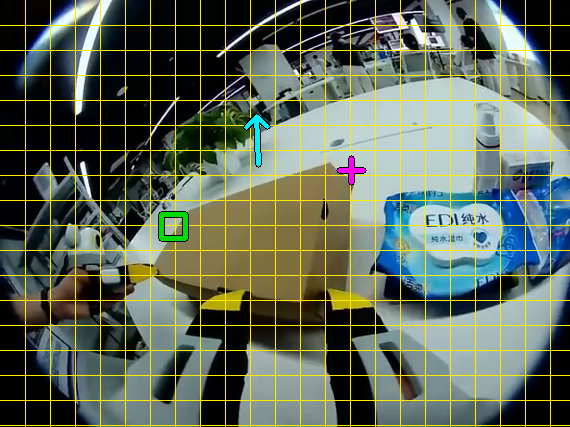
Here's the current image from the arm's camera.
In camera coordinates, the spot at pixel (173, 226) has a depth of 67.8 centimeters.
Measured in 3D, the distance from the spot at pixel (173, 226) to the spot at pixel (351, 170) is 69.9 centimeters.
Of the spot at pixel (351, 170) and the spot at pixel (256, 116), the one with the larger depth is the spot at pixel (256, 116).
